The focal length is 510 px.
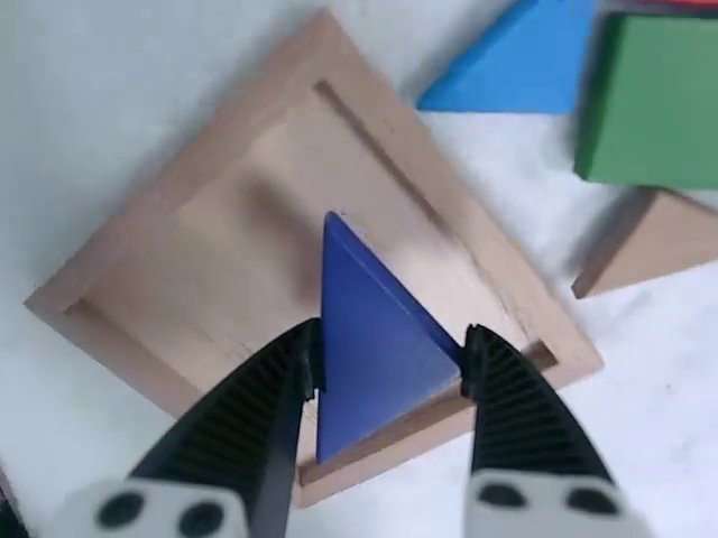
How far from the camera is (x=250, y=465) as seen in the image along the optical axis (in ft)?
0.279

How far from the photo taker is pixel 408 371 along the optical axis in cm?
12.1

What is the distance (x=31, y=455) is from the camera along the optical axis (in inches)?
8.00

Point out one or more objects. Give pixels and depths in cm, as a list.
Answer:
- green square (656, 101): 11.4 cm
- brown triangle (651, 248): 13.3 cm
- light blue triangle (522, 62): 11.1 cm
- square wooden tray (214, 248): 14.8 cm
- dark blue triangle (361, 315): 11.7 cm

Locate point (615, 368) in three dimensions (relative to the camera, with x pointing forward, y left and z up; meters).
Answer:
(0.167, -0.086, -0.035)

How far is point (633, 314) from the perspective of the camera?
155 millimetres

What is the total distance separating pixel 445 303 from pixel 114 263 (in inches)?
3.89

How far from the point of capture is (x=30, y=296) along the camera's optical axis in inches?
6.03

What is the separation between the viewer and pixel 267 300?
0.514 feet

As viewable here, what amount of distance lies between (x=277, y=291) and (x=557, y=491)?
0.324 feet

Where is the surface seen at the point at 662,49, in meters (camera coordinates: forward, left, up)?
(0.109, -0.066, 0.045)

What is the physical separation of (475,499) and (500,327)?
9.1 centimetres

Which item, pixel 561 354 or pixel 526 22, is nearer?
pixel 526 22

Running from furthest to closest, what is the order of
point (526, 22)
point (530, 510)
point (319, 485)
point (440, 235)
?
point (319, 485), point (440, 235), point (526, 22), point (530, 510)

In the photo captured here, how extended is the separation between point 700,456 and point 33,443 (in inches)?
9.94

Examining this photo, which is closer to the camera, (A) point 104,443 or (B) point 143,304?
(B) point 143,304

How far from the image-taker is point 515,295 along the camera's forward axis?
143 mm

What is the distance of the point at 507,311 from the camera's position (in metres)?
0.155
